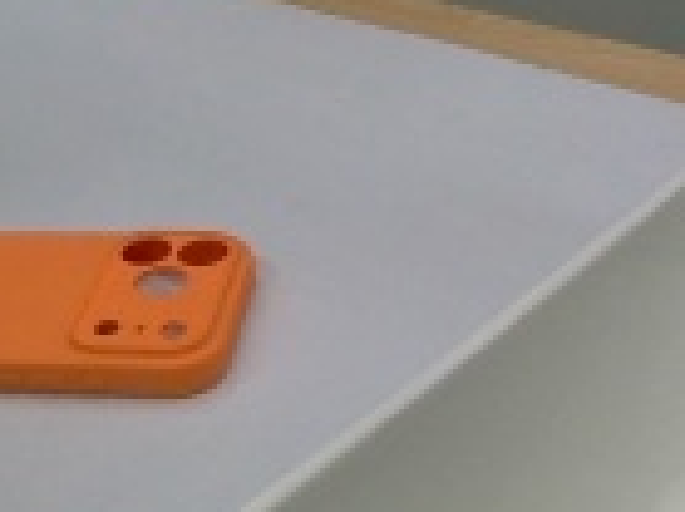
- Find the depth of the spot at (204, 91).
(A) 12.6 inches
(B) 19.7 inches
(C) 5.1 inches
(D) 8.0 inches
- (B)
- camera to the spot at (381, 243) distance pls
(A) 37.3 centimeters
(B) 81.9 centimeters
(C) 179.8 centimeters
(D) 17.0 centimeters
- (A)
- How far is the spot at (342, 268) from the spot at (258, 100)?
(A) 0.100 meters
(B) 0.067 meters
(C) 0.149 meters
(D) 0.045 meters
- (C)
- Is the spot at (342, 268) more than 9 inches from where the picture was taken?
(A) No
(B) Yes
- (B)
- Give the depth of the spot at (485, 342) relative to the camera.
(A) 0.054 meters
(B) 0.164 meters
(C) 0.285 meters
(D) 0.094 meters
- (B)
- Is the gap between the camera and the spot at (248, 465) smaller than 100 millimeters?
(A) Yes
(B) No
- (B)
